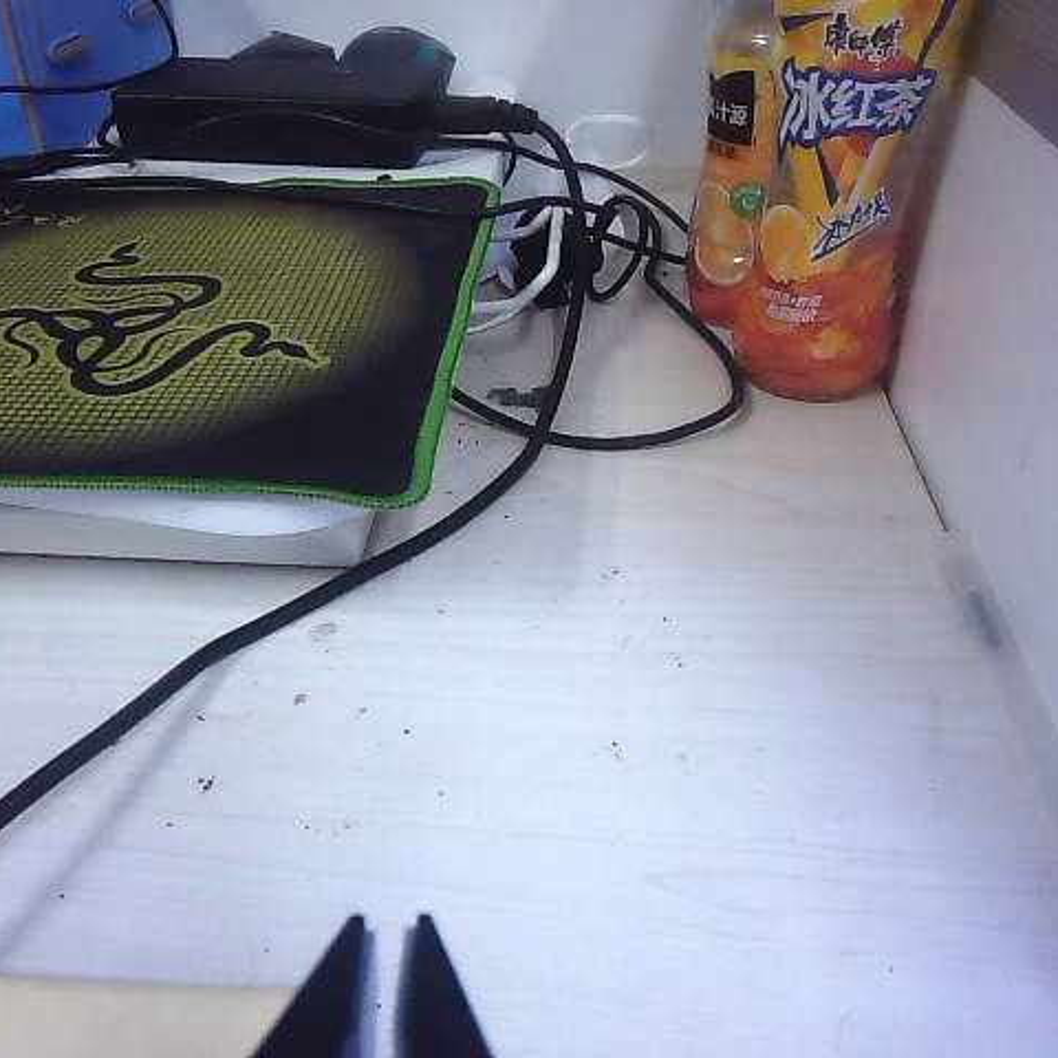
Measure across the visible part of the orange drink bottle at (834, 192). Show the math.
Real size ≈ 6.4 cm
Endpoints: (768, 184), (927, 205)
Apparent size = √((927 - 768)² + (205 - 184)²) = 160 px
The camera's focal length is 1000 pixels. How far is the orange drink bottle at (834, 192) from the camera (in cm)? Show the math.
Distance = focal length × real size / apparent size = 1000 × 6.4 / 160 = 40.0 cm
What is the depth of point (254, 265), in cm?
39.6
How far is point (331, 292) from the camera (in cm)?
37.4
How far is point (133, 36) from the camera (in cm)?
57.1
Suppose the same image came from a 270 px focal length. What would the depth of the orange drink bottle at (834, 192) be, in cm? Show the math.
Distance = focal length × real size / apparent size = 270 × 6.4 / 160 = 10.8 cm
